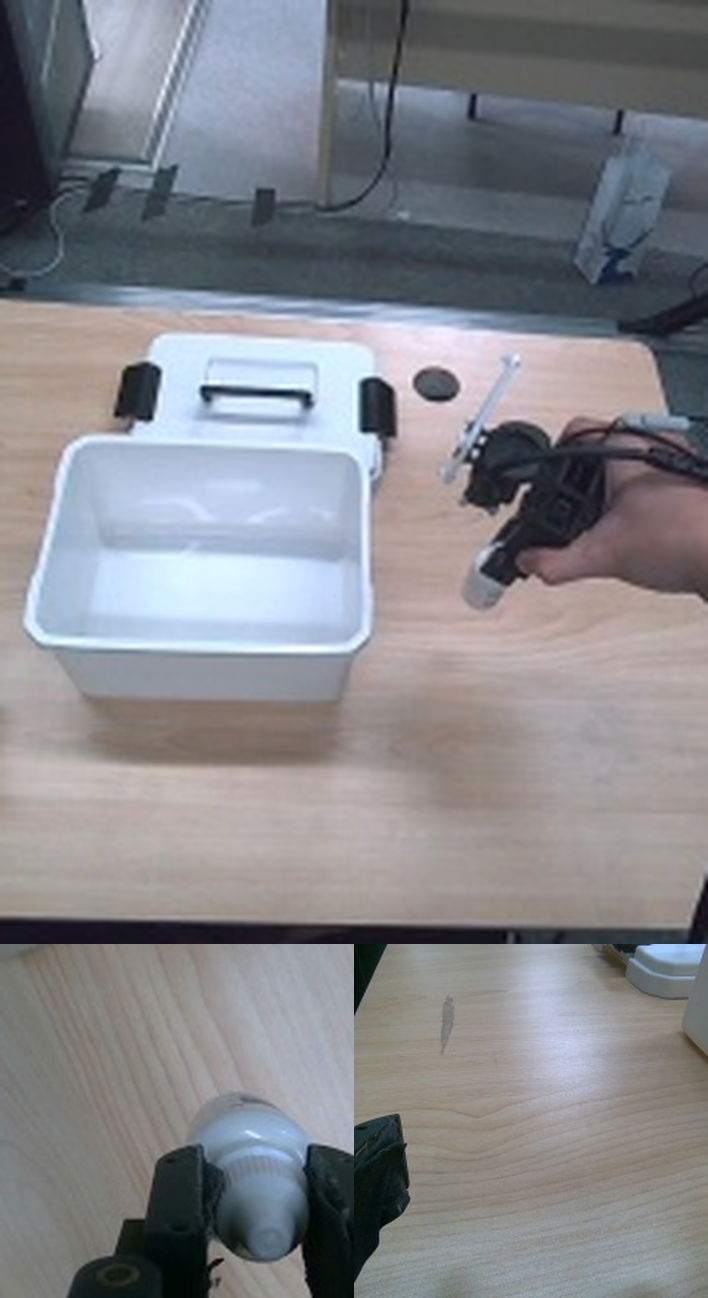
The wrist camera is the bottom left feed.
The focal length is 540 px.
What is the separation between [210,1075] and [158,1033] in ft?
0.096

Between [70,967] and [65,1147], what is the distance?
0.079 metres

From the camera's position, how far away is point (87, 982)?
240 mm

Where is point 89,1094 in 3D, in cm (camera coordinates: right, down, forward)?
(-3.9, -1.1, 24.5)

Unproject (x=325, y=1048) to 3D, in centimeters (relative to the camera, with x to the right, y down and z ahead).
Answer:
(6.7, -3.3, 24.0)

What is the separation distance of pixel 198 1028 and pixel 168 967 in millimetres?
29

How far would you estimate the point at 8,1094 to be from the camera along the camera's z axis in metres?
0.246

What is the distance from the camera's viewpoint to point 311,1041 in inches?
9.44

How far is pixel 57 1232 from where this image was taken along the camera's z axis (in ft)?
0.825

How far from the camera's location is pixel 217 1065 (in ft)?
0.794

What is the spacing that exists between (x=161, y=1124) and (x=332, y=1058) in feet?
0.274

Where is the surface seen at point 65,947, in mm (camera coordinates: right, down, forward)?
(-47, -74, 239)

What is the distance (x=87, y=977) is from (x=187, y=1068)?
0.192 feet

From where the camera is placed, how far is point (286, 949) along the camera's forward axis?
9.31 inches

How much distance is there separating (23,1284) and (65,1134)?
0.248ft

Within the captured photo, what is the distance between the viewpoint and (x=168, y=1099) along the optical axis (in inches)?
9.61

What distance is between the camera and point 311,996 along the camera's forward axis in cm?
23.8

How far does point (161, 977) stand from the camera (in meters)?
0.239
